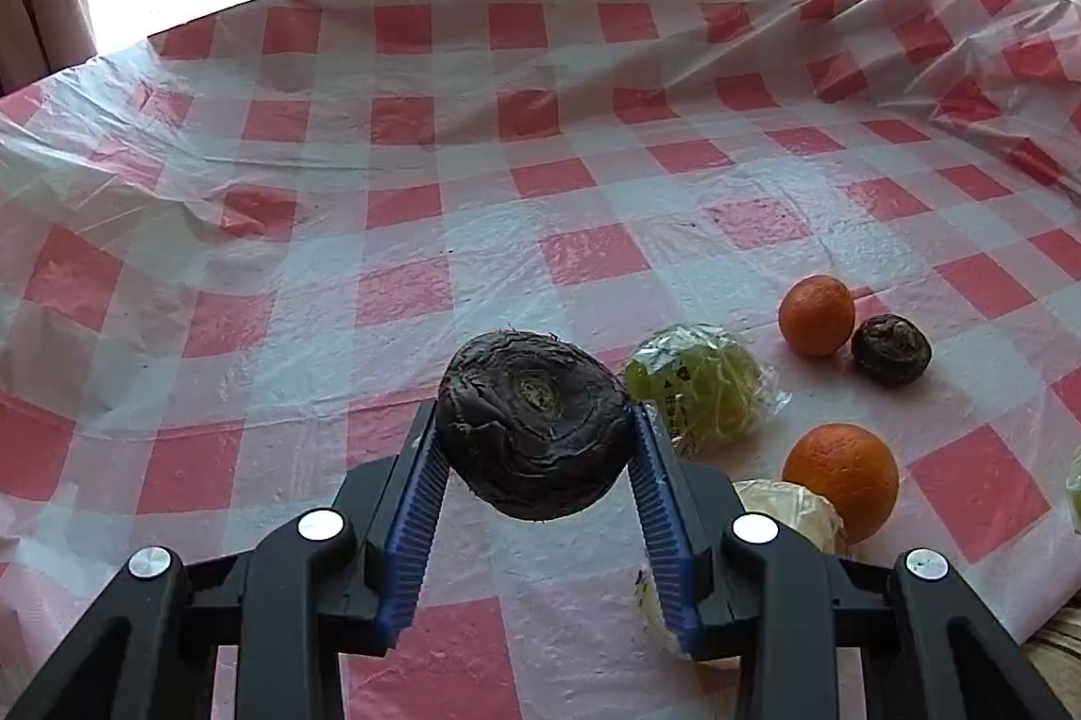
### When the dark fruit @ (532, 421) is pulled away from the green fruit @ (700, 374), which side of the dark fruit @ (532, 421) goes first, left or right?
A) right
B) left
B

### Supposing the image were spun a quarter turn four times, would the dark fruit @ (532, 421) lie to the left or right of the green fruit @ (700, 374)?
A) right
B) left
B

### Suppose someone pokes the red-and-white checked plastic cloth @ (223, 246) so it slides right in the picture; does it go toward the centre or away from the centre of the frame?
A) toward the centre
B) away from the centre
A

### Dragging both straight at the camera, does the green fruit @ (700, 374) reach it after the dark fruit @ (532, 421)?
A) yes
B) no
A

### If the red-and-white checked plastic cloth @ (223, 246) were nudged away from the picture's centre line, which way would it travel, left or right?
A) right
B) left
B

